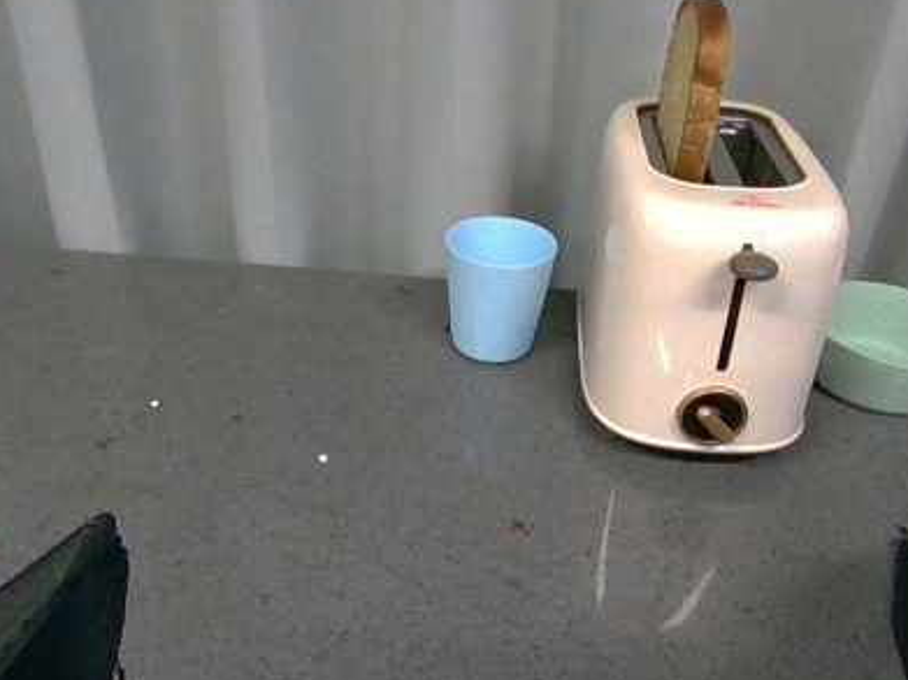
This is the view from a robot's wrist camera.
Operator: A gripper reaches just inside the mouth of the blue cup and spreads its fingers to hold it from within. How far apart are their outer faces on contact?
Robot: ~68 millimetres
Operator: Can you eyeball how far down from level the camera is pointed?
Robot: ~31 degrees
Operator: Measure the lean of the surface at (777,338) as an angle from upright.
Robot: ~2 degrees
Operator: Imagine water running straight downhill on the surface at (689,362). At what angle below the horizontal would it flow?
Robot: ~89 degrees
